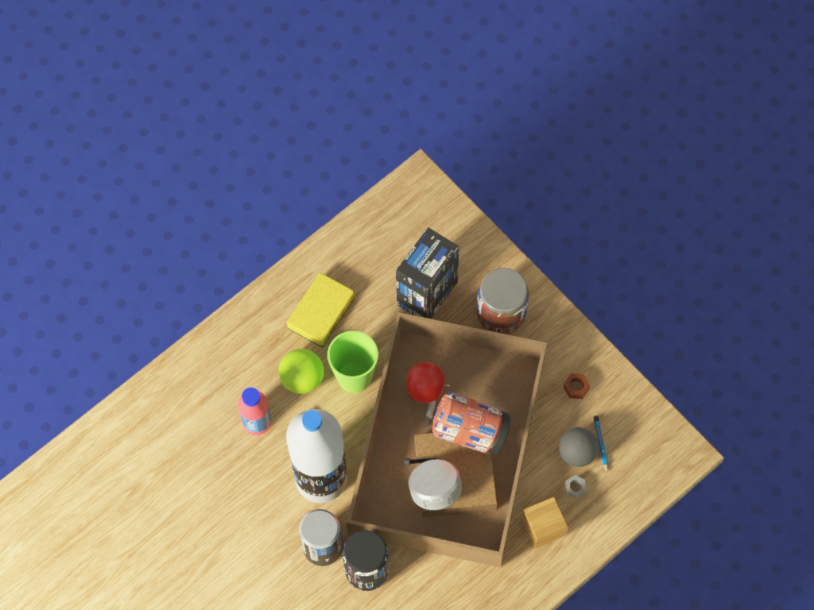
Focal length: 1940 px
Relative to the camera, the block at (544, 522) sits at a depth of 319 cm.
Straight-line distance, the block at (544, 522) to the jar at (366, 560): 31 cm.
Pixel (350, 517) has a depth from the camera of 317 cm.
